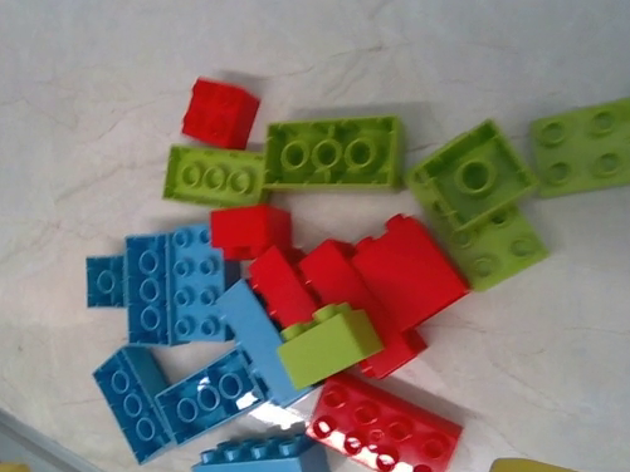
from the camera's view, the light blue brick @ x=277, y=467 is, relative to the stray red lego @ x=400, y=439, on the left.
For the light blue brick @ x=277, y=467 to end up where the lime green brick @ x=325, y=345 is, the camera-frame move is 1.6 cm to the right, 6.2 cm up and 4.7 cm back.
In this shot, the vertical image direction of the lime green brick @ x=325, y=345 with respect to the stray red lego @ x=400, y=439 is up.
